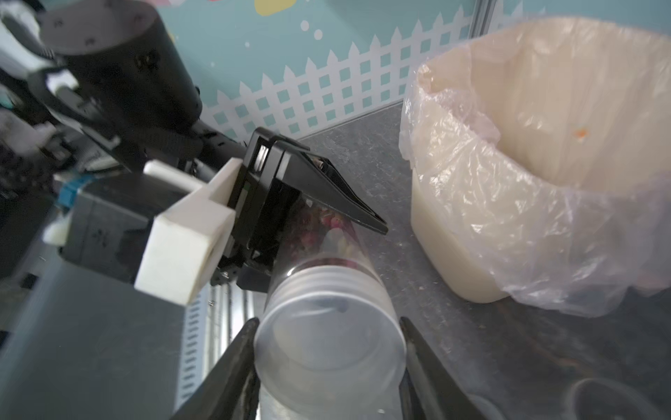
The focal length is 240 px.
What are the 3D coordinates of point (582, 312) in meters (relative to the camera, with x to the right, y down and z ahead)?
(0.169, 0.068, 0.157)

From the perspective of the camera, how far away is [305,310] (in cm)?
8.1

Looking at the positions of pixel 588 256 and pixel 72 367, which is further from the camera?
pixel 72 367

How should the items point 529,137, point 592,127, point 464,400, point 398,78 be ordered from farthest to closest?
point 398,78, point 529,137, point 592,127, point 464,400

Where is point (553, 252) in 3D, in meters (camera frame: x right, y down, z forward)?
(0.139, 0.029, 0.146)

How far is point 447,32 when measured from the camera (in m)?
0.645

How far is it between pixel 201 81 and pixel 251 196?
56.0 cm

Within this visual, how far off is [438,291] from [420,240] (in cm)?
7.7

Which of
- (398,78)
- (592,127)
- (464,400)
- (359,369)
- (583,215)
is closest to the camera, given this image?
(464,400)

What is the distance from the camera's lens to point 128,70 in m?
0.126

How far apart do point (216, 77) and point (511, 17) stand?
73.3cm

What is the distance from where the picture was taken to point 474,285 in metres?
0.292

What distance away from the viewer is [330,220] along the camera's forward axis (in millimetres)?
145

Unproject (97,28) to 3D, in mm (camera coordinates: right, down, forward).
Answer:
(-119, -83, 120)

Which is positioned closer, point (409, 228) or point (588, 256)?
point (588, 256)

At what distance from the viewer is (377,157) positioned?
0.560 metres

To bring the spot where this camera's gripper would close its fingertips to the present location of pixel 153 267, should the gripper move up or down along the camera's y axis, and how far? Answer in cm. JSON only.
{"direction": "up", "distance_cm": 3.0}

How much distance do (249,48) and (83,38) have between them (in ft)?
1.667

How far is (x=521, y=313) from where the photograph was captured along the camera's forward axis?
33.5cm

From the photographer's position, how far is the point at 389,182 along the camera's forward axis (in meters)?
0.511

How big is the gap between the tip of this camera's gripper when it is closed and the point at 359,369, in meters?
0.015

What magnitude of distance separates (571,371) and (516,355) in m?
0.058

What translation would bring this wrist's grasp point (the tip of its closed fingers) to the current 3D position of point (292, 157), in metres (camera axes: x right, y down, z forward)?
(-0.024, -0.077, 0.047)

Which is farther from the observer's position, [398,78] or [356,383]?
[398,78]

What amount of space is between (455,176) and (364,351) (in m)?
0.153

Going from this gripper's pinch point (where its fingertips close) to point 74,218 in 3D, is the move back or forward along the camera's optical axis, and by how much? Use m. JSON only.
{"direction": "back", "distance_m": 0.021}

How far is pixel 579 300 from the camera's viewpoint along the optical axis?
0.149m
